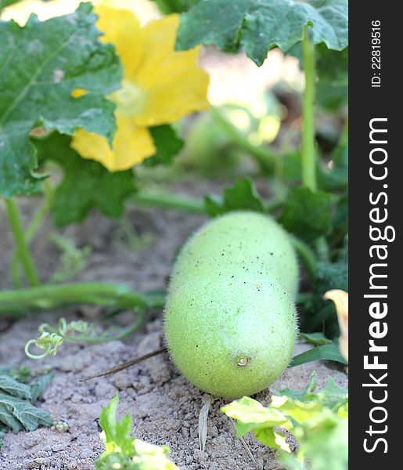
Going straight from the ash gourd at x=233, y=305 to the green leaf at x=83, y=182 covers 35.0 cm.
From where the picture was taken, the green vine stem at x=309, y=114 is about 97.5 cm away.
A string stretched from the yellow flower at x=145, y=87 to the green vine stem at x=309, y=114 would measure 16.3 cm.
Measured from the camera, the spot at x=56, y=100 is 94.4 cm away.
